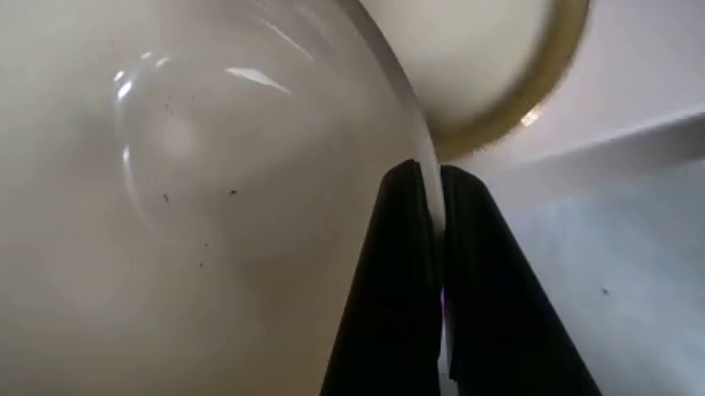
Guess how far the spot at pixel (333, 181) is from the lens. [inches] 6.9in
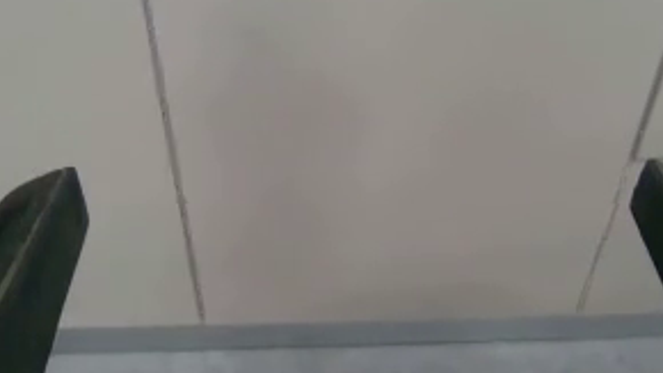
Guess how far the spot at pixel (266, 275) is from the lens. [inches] 29.1in
